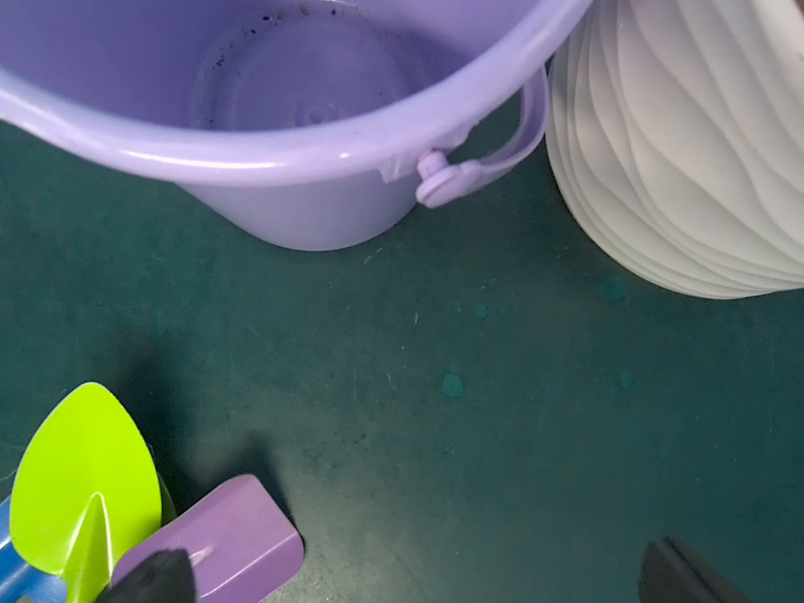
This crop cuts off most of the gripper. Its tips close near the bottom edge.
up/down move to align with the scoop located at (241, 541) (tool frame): down by 123 mm
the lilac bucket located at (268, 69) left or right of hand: left
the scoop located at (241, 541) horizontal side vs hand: left
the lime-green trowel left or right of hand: left
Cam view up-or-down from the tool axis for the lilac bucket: up
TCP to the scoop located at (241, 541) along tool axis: 111 mm
